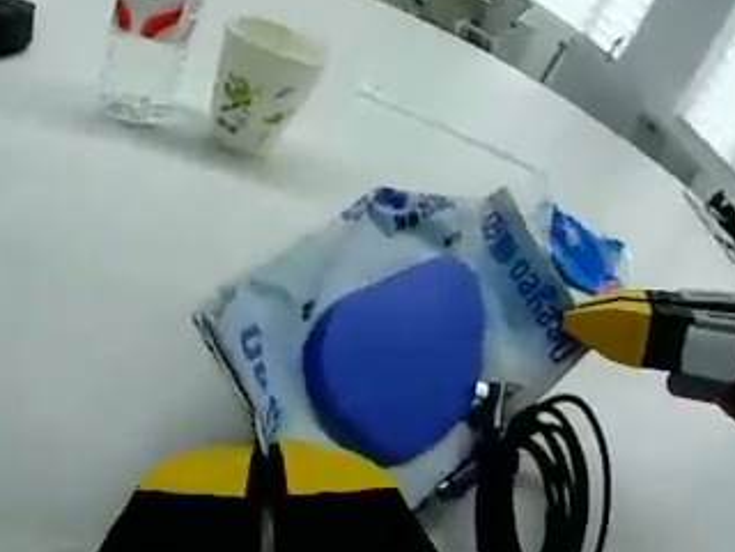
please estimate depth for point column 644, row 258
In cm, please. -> about 62.8 cm
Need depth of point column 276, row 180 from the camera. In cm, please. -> about 32.2 cm
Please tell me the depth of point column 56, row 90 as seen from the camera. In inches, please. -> about 10.7 in
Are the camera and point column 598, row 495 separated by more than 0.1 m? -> yep
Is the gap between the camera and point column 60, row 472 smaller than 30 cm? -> yep
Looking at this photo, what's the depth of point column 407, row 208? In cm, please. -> about 22.0 cm
